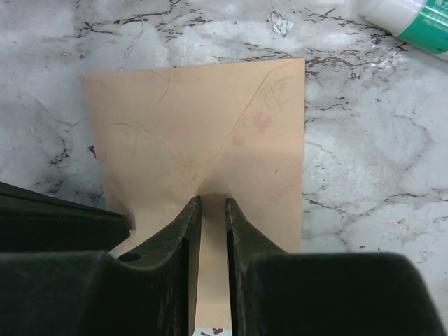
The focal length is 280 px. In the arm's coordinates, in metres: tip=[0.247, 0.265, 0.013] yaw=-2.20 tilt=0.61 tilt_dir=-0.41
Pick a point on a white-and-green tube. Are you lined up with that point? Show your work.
White-and-green tube: pixel (409, 24)
Spot straight below the gripper: (216, 204)
Error right in the picture: about 0.080 m
Error up in the picture: about 0.083 m
Picture right, in the arm's axes = (cos(yaw), sin(yaw)) = (cos(-2.20), sin(-2.20)) = (-0.589, -0.808)
Picture up, in the arm's axes = (-sin(yaw), cos(yaw)) = (0.808, -0.589)
Move = error right * picture right + error up * picture up = 0.080 * (-0.589, -0.808) + 0.083 * (0.808, -0.589) = (0.020, -0.114) m
New position = tip + move = (0.247, 0.265) + (0.020, -0.114) = (0.267, 0.151) m
Length of the move = sqrt(0.020^2 + (-0.114)^2) = 0.116 m
Lined up (within 0.02 m)? 0.116 >= 0.02, so no
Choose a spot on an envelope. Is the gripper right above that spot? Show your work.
Envelope: pixel (175, 126)
Spot straight below the gripper: (216, 204)
Error right in the picture: about -0.020 m
Error up in the picture: about 0.042 m
Picture right, in the arm's axes = (cos(yaw), sin(yaw)) = (cos(-2.20), sin(-2.20)) = (-0.589, -0.808)
Picture up, in the arm's axes = (-sin(yaw), cos(yaw)) = (0.808, -0.589)
Move = error right * picture right + error up * picture up = -0.020 * (-0.589, -0.808) + 0.042 * (0.808, -0.589) = (0.046, -0.009) m
New position = tip + move = (0.247, 0.265) + (0.046, -0.009) = (0.293, 0.256) m
Length of the move = sqrt(0.046^2 + (-0.009)^2) = 0.047 m
Lined up (within 0.02 m)? 0.047 >= 0.02, so no
